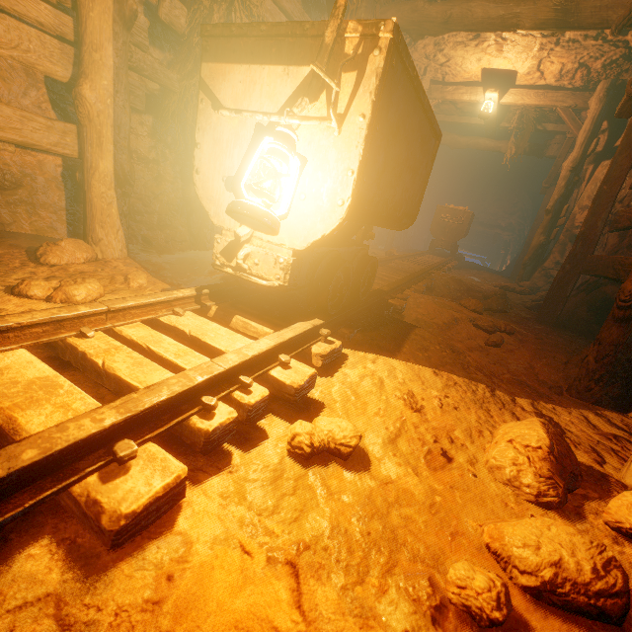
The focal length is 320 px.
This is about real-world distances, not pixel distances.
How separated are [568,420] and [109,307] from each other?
2640 millimetres

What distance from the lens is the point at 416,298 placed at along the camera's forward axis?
361 cm

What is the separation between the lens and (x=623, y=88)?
6.26 m

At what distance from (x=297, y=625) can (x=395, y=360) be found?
4.84 feet

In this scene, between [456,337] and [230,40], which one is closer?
[230,40]

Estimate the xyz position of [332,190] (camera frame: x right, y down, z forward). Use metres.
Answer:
(0.07, -0.58, 1.45)

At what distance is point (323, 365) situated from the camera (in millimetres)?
1763

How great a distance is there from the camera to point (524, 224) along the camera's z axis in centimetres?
1572

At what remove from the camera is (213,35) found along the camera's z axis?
5.11ft

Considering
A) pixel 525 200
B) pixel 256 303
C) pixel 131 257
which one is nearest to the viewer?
pixel 256 303

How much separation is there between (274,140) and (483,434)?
1.64 meters

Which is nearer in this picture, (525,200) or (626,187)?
(626,187)

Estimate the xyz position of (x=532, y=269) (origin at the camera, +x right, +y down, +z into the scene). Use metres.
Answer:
(5.12, -1.11, 7.46)

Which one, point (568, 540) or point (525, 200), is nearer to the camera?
point (568, 540)

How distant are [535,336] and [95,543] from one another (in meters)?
4.07

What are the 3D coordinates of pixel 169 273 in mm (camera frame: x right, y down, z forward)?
(-1412, -414, 3043)

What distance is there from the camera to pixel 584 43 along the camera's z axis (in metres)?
5.46

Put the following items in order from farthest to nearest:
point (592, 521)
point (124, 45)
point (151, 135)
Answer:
point (151, 135) → point (124, 45) → point (592, 521)

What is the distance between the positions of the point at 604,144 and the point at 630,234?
13.6 feet

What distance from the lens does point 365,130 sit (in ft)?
4.36

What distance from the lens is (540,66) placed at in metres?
6.49

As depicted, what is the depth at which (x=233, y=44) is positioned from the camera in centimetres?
153

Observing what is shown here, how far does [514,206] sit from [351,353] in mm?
17823
